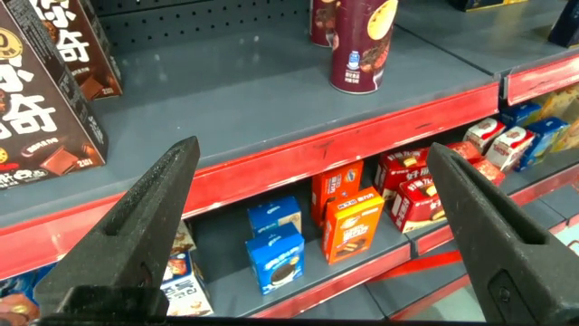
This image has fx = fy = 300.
Q1. Would the dark blue box seen at (276,248) make it through a 200 mm-wide passage?
A1. Yes.

Q2. Camera-to-dark blue box seen at (276,248) range? Use mm. Just the number.
A2. 531

